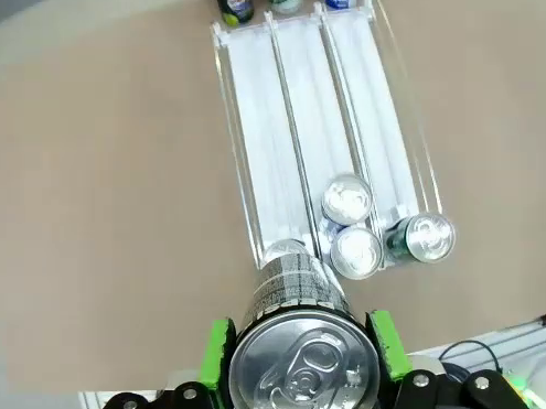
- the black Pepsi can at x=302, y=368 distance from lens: 12.6 cm
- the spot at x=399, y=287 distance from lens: 51.1 cm
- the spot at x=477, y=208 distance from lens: 51.3 cm
